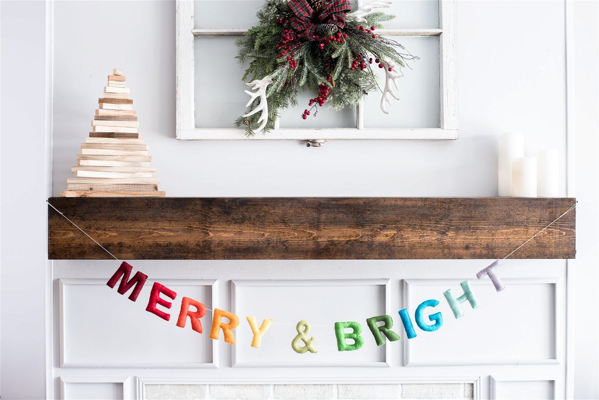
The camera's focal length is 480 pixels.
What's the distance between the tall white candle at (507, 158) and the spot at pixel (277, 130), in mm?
about 776 mm
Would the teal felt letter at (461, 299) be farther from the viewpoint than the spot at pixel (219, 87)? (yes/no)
no
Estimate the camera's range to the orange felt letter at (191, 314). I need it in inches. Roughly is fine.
about 55 in
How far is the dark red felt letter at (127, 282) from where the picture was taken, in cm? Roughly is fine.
about 143 cm
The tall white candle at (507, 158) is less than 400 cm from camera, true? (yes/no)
yes
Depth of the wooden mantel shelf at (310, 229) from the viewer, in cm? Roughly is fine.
about 143 cm
